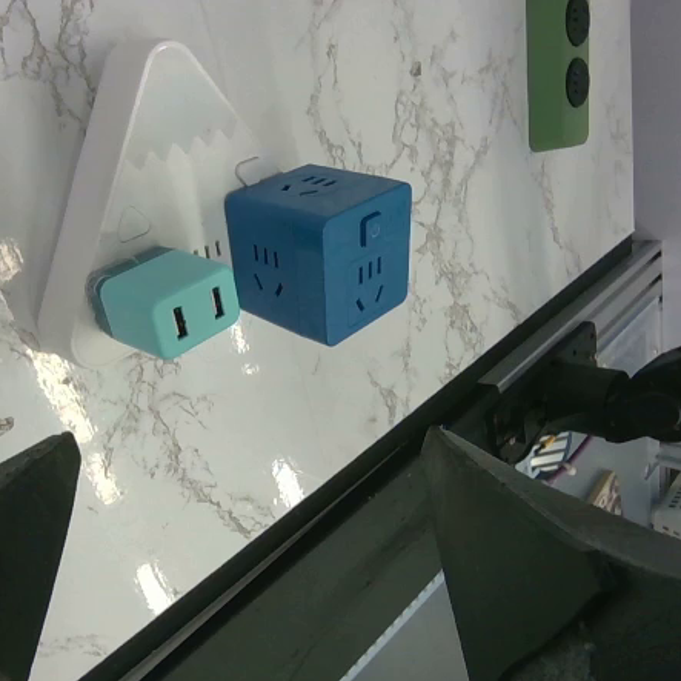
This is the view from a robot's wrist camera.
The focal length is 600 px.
Ignoring how they appear in the image, which is smaller: the blue cube socket or the teal adapter?
the teal adapter
Using the wrist camera's axes, express the position of the teal adapter seen at x=165, y=306 relative to the white triangular board seen at x=131, y=168 as left/right, up/down and forward/back distances. Roughly is fine.
right by 2 centimetres, down by 6 centimetres, back by 2 centimetres
What 3D move in camera directions (left/right, up/down, forward/back) takes the white triangular board seen at x=131, y=168 to the position of the blue cube socket seen at x=317, y=254? Roughly is fine.
right by 7 centimetres, down by 3 centimetres, forward by 1 centimetre
